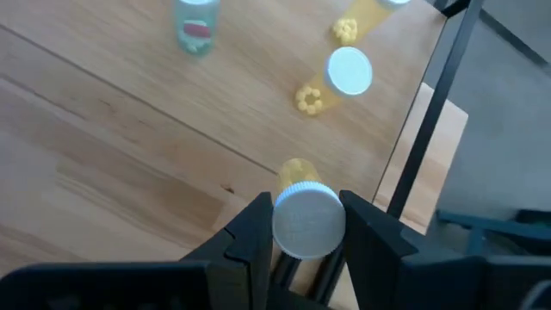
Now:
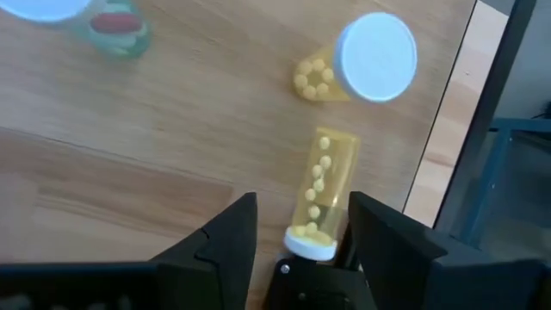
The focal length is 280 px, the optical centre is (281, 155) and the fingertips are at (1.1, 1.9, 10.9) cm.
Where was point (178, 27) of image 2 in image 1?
[231, 44]
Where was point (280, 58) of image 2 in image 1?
[291, 77]
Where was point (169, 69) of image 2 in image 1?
[218, 68]
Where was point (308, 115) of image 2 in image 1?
[303, 122]
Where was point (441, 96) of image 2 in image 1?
[400, 129]
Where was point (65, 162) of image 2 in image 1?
[89, 149]
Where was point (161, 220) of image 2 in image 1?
[158, 220]
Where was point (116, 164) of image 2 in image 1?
[132, 161]
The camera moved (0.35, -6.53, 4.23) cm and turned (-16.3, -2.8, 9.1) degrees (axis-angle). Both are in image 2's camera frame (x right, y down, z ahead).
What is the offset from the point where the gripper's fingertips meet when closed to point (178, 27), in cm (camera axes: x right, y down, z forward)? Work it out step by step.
In image 1: (231, 44)
Lens distortion: small
Corrected for the turn = (231, 44) rotated by (16.3, 2.8, -9.1) degrees = (211, -50)
Disparity in y = -50 - 27 = -77 px
Pixels from centre = -50 - 155 = -205 px
Depth = (focal length * move down - pixels from centre * move ahead) / disparity = (280 * (-6.53) - (-205) * 4.23) / (-77) = (-1828.4 - (-867.15)) / (-77) = -961.25 / (-77) = 12.5 cm
Right of the camera = (x - centre x) * depth / focal length = (178 - 281) * 12.5 / 280 = -4.6 cm
Down from the camera = (y - centre y) * depth / focal length = (27 - 155) * 12.5 / 280 = -5.7 cm
From the fingertips = (right, down, depth) - fingertips = (-4.6, -5.7, 12.5) - (1.1, 1.9, 10.9) = (-5.7, -7.6, 1.6) cm
Between the fingers? no
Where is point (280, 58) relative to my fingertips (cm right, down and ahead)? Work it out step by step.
In image 1: (291, 77)
Lens distortion: small
Corrected for the turn = (291, 77) rotated by (16.3, 2.8, -9.1) degrees = (286, -21)
Disparity in y = -21 - 58 = -79 px
Pixels from centre = -21 - 155 = -176 px
Depth = (focal length * move down - pixels from centre * move ahead) / disparity = (280 * (-6.53) - (-176) * 4.23) / (-79) = (-1828.4 - (-744.48)) / (-79) = -1083.92 / (-79) = 13.7 cm
Right of the camera = (x - centre x) * depth / focal length = (280 - 281) * 13.7 / 280 = 0.0 cm
Down from the camera = (y - centre y) * depth / focal length = (58 - 155) * 13.7 / 280 = -4.7 cm
From the fingertips = (right, down, depth) - fingertips = (0.0, -4.7, 13.7) - (1.1, 1.9, 10.9) = (-1.1, -6.6, 2.8) cm
Between the fingers? no
